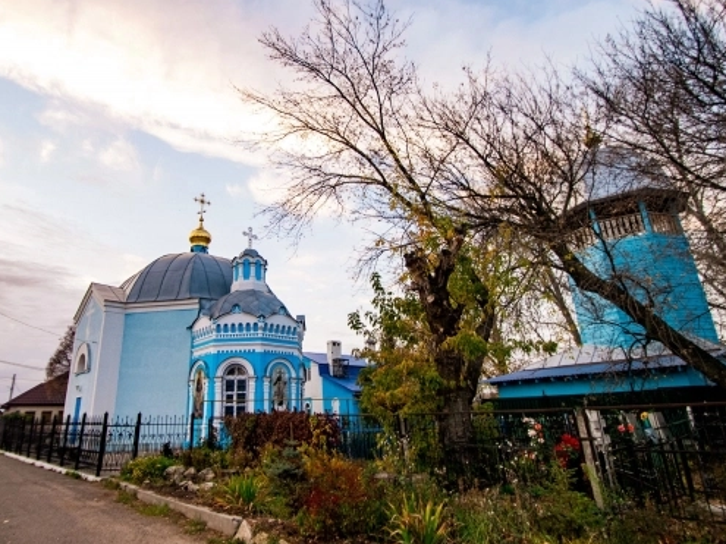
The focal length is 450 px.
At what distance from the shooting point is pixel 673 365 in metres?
11.7

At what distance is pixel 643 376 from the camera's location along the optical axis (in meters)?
9.79

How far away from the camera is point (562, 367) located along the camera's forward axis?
13994 mm

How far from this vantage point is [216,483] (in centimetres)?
771

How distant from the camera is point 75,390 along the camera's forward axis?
20.1 meters

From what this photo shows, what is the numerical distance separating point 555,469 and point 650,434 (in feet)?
13.2

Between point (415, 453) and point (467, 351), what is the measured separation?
1.82 metres

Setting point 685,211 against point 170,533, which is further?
point 685,211

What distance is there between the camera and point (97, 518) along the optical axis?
6.65 m

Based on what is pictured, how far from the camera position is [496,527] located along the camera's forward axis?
4.56 meters

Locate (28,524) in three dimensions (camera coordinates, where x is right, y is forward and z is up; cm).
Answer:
(-501, 623, -378)

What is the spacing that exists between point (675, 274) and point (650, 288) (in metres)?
0.81

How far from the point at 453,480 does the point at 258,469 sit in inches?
139

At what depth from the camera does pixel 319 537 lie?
514 centimetres

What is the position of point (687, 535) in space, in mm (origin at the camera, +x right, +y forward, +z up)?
(2776, 4112, -2288)

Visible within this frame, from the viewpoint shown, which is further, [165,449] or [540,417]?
[165,449]

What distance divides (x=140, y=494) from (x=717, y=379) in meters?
10.7

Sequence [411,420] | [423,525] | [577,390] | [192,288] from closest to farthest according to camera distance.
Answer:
[423,525], [411,420], [577,390], [192,288]

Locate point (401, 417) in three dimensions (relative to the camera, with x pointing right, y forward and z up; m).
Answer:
(0.61, 7.61, -2.45)

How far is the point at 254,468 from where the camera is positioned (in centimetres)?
869

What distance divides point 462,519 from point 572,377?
10.2m

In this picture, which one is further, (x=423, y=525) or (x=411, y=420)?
(x=411, y=420)

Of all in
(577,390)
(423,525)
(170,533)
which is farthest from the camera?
(577,390)
